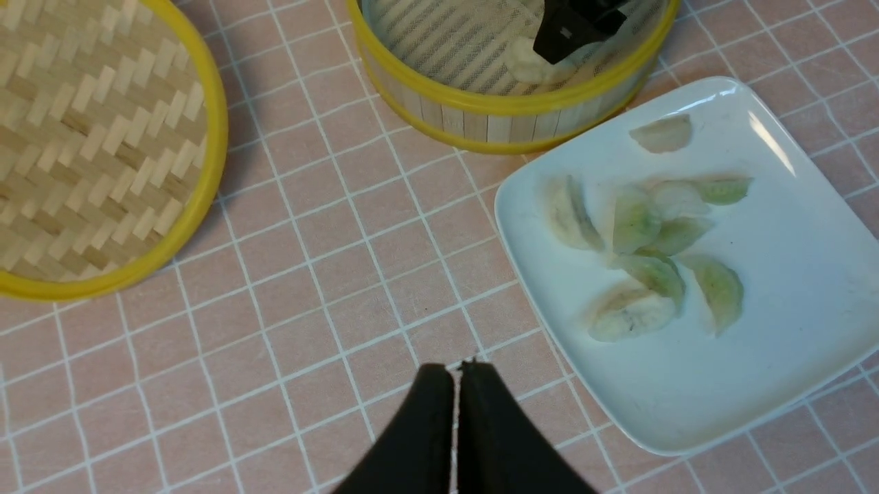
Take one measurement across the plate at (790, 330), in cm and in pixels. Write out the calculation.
Actual size: about 24.0 cm
Opposite edges: (608, 123), (789, 405)
Size in pixels = sqrt((789 - 608)^2 + (405 - 123)^2) = 335 px
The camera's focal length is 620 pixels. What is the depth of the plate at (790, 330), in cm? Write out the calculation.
Distance from the camera = focal length * actual size / size in pixels = 620 * 24.0 / 335 = 44.4 cm
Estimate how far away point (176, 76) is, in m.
0.475
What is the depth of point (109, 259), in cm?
47.3
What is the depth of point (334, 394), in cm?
44.4
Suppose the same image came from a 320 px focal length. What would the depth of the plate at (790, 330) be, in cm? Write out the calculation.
Distance from the camera = focal length * actual size / size in pixels = 320 * 24.0 / 335 = 22.9 cm
